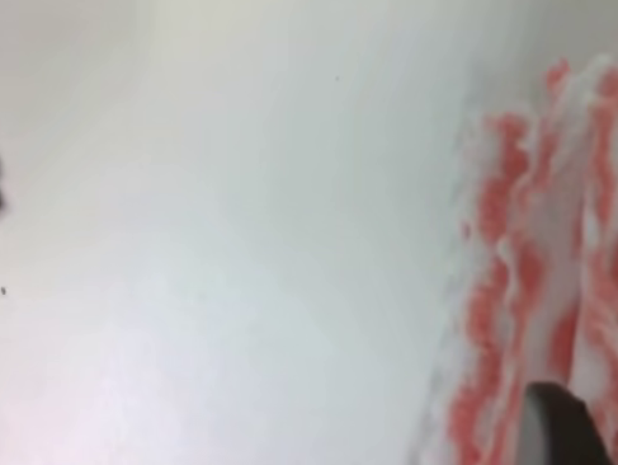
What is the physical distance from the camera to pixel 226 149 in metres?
0.20

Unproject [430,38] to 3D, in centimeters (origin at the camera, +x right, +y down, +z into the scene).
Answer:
(2.6, -4.1, 16.9)

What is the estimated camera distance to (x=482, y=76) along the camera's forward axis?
16.1 cm

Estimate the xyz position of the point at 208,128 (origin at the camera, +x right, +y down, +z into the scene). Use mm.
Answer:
(-26, -27, 207)

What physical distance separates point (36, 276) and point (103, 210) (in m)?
0.04

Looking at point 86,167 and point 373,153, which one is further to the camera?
point 86,167

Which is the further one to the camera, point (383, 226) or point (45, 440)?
point (45, 440)

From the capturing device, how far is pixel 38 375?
0.25 m

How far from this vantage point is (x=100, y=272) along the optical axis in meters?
0.23

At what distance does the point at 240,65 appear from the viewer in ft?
0.66

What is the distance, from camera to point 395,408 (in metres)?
0.17

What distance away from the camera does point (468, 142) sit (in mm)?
161

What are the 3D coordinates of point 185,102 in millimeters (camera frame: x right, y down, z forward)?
(-33, -35, 212)

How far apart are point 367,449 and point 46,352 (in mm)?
122

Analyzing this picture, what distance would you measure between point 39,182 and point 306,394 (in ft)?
0.39

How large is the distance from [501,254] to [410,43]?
0.05 metres

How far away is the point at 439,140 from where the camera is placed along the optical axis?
6.58 inches

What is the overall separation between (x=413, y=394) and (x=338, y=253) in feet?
0.12

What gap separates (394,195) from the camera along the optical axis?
0.17 m

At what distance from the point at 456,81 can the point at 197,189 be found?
78mm
